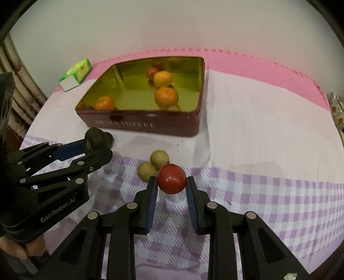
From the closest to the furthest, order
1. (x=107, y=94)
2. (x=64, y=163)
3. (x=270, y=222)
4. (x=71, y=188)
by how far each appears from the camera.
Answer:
(x=71, y=188)
(x=270, y=222)
(x=64, y=163)
(x=107, y=94)

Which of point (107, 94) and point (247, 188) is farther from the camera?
point (107, 94)

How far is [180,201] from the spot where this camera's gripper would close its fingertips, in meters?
0.039

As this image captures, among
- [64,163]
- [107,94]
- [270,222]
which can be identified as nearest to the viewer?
[270,222]

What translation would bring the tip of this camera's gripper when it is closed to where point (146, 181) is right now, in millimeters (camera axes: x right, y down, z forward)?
(-32, 8, 31)

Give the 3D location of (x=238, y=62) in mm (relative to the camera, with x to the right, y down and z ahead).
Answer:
(196, -243, 290)

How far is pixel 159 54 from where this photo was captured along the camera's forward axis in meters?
0.360

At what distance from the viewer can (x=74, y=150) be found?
0.135 m

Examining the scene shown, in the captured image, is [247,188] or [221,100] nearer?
[247,188]

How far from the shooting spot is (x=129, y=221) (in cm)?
6.6

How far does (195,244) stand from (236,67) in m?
0.384

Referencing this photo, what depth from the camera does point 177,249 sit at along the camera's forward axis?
12.2 centimetres

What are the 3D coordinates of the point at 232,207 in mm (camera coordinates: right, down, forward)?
(73, 74, 135)

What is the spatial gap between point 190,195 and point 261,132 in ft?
0.549

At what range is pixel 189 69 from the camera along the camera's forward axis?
0.261 m

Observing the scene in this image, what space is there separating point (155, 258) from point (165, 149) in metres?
0.151

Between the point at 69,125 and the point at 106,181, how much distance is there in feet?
0.682

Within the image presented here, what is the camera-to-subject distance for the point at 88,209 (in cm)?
15.6

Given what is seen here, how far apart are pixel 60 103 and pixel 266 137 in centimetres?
59.6

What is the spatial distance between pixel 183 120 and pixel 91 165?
0.118 meters

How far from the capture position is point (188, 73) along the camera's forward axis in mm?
273

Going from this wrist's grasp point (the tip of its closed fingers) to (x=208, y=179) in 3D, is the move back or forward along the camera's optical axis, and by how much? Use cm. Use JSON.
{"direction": "forward", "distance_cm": 2.1}

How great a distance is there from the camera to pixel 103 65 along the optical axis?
0.407 m

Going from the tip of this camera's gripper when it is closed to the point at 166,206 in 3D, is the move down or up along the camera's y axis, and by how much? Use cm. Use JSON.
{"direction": "down", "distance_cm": 3.7}

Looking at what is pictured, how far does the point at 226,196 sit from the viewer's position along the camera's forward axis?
14.0cm

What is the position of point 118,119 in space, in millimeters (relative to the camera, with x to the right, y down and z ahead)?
(-82, -42, 191)

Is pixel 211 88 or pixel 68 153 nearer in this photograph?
pixel 68 153
